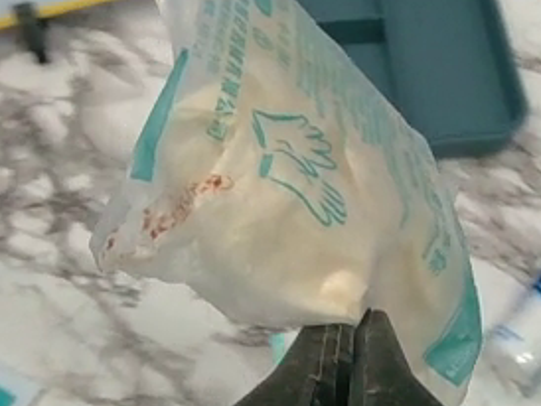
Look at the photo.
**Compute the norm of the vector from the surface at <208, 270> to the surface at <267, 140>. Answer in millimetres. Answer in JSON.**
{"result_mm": 24}

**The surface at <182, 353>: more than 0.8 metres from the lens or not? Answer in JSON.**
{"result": false}

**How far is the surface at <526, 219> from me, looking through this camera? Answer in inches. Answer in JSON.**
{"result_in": 18.1}

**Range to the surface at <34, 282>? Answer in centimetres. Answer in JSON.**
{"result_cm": 47.1}

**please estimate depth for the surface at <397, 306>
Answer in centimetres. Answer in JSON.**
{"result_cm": 14.8}

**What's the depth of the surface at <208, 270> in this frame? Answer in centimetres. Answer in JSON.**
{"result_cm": 12.9}

